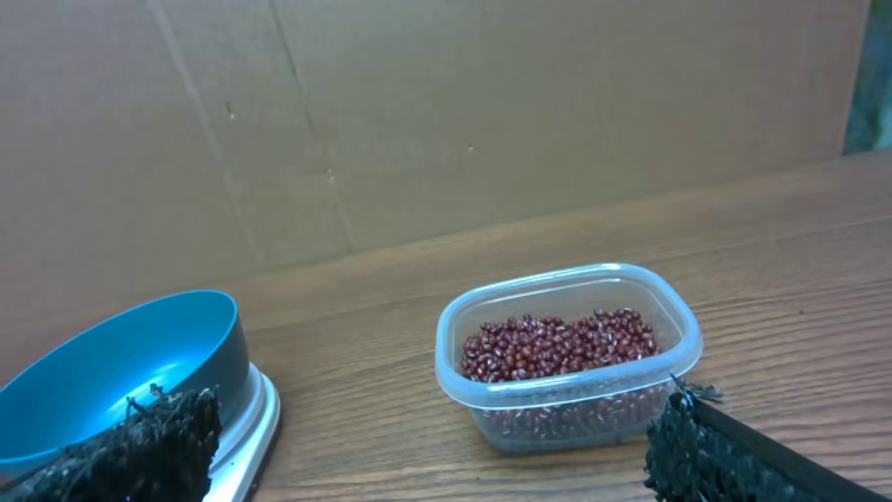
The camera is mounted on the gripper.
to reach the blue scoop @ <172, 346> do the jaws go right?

no

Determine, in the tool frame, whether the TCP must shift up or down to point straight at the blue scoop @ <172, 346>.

down

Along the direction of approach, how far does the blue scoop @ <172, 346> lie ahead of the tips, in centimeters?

24.9 centimeters

